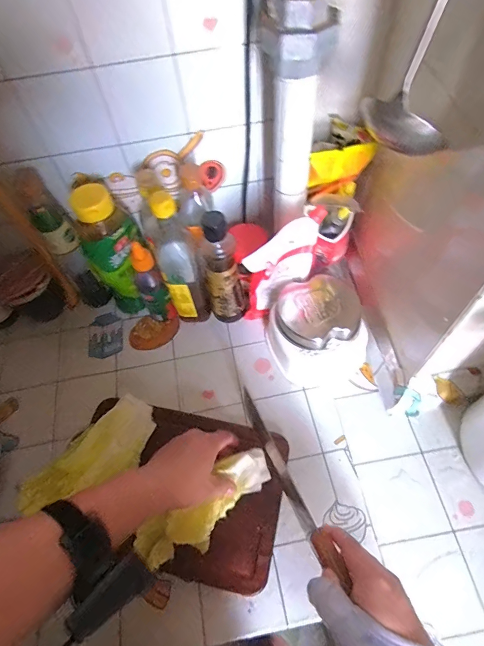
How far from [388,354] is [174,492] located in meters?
0.365

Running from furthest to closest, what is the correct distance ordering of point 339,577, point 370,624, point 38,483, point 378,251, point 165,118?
point 378,251, point 165,118, point 38,483, point 339,577, point 370,624

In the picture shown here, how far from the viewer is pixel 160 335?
2.193 ft

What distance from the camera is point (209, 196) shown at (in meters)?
0.574

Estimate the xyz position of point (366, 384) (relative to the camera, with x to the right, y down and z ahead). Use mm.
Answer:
(196, 97, 595)

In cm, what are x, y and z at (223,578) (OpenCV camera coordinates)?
(-2.2, 30.9, 45.6)

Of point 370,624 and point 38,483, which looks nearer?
point 370,624

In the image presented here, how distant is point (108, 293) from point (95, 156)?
241 millimetres

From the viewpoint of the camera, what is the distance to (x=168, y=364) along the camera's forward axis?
64.6 centimetres

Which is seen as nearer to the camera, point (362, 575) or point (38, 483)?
point (362, 575)

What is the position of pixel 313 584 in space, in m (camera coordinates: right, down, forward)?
(0.065, 0.237, 0.341)

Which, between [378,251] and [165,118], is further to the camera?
[378,251]

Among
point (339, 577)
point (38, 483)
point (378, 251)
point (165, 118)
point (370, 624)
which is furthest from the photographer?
point (378, 251)

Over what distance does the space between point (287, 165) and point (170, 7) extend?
0.713 ft

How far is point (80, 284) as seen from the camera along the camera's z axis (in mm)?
671

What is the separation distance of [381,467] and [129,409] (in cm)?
36.8

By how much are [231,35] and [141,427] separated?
52.0 centimetres

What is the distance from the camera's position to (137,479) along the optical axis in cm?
40.7

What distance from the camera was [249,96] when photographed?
50.7 centimetres

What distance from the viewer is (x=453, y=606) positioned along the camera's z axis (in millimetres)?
448

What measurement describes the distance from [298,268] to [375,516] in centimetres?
36.7

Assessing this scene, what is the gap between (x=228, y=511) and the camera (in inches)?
18.73

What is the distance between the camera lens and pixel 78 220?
1.737ft
